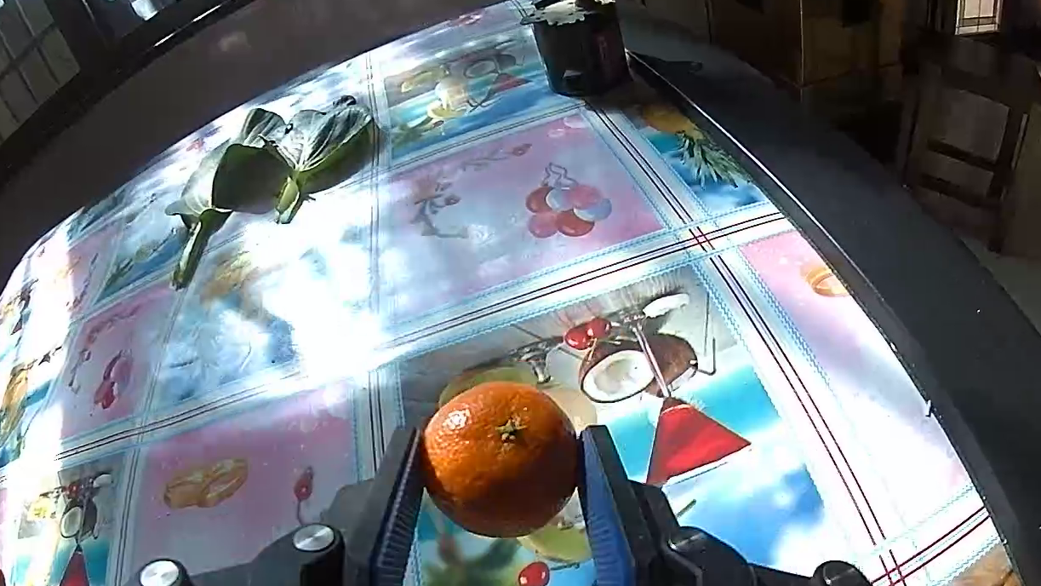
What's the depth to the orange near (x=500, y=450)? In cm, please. Approximately 10.7 centimeters.
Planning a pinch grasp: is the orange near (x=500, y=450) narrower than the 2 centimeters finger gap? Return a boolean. False
